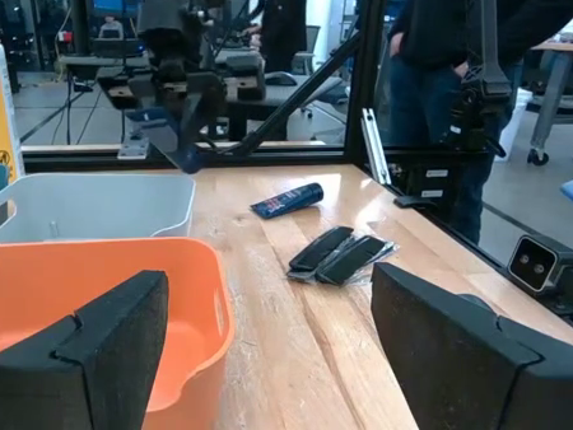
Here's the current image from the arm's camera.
- left or right from the fingertips to the grey bin @ (52, 206): left
- forward reach from the fingertips to the grey bin @ (52, 206) (inches): 13.9
